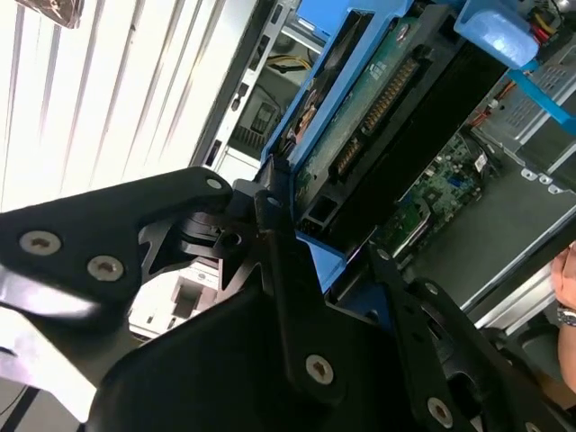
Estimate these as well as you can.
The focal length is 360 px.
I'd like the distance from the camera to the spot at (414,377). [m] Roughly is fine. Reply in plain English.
Relative to the camera, the spot at (414,377) sits at a depth of 0.07 m.
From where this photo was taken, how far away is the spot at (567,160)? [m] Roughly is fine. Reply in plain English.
From the lens, the spot at (567,160) is about 0.33 m away.
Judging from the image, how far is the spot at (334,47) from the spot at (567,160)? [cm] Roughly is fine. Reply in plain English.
distance from the spot at (334,47) to the spot at (567,160) is roughly 28 cm
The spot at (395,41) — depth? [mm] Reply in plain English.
Looking through the camera, the spot at (395,41) is about 116 mm away.
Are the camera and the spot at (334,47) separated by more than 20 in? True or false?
False
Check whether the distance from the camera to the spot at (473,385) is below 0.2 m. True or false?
True
